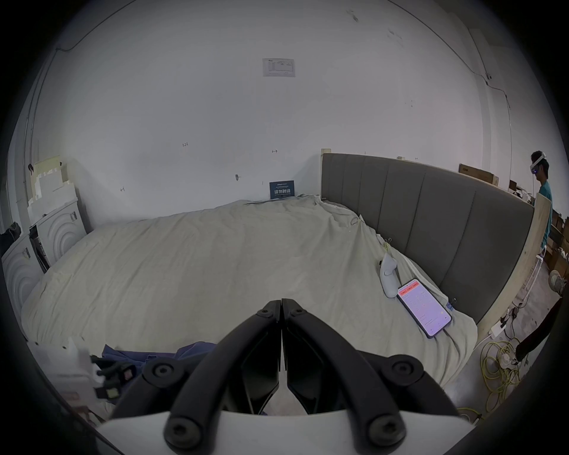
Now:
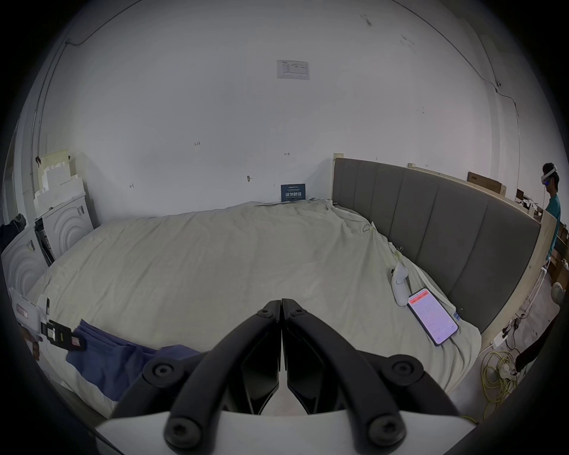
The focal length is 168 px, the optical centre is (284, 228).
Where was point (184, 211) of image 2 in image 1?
[174, 212]
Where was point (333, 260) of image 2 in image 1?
[319, 254]
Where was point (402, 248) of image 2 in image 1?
[390, 239]
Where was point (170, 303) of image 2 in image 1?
[159, 302]
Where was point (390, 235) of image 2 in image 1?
[378, 227]
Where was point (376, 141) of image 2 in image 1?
[364, 136]
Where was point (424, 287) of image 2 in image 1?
[414, 278]
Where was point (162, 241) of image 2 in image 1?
[152, 242]
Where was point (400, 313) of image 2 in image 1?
[389, 305]
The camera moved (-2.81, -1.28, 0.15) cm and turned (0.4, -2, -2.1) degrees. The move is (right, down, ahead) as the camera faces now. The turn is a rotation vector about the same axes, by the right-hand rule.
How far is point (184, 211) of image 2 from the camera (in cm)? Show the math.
Same point in image 1: (174, 212)
Lens distortion: too large to triangulate
Estimated depth ≈ 112.0 cm
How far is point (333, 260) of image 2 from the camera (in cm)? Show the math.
Same point in image 1: (319, 254)
Lens distortion: small
With the camera's turn undone = (319, 254) rotated by (-0.4, 2, 2.1) degrees = (324, 257)
Shift in x = 324 − 333 = -9 px, too small to triangulate
Estimated depth ≈ 51.7 cm
